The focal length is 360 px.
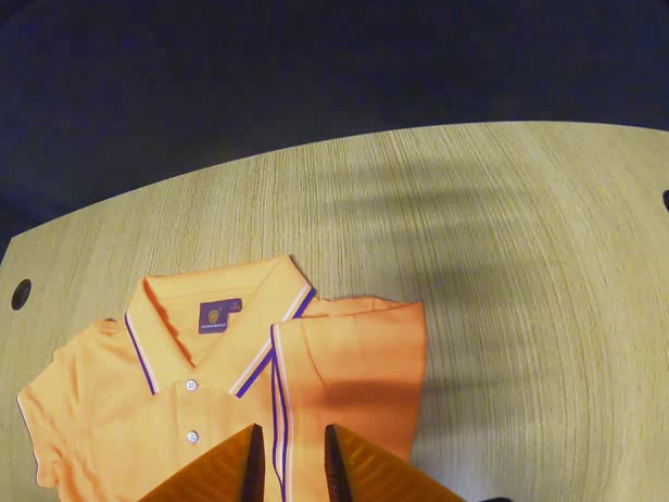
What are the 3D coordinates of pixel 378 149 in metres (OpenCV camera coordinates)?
(0.045, -0.111, 0.324)

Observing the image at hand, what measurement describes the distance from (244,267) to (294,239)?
49 millimetres

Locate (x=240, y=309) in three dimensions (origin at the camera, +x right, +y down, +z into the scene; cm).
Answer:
(-7.1, 5.0, 25.5)

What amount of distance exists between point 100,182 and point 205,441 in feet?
1.16

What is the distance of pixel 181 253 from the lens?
0.30 meters

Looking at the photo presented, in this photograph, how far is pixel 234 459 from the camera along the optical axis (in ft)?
0.33

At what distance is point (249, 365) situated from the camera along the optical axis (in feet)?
0.74

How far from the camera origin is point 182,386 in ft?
0.73

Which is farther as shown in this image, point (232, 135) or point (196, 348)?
point (232, 135)

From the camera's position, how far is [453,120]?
1.040 ft

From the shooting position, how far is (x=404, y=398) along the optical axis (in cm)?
19.9

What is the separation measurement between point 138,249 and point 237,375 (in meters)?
0.19

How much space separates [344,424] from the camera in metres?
0.19

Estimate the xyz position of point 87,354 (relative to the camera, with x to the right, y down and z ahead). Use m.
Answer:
(-0.231, 0.107, 0.254)

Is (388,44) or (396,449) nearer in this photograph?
(396,449)

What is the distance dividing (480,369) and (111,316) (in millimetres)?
321

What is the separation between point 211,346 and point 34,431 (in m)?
0.26

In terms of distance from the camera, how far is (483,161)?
295 mm

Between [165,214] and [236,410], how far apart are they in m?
0.24

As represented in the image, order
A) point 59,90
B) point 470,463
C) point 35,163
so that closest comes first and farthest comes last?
1. point 470,463
2. point 59,90
3. point 35,163

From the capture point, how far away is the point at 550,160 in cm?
28.5

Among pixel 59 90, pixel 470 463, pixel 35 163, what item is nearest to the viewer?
pixel 470 463

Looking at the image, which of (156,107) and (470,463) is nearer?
(470,463)
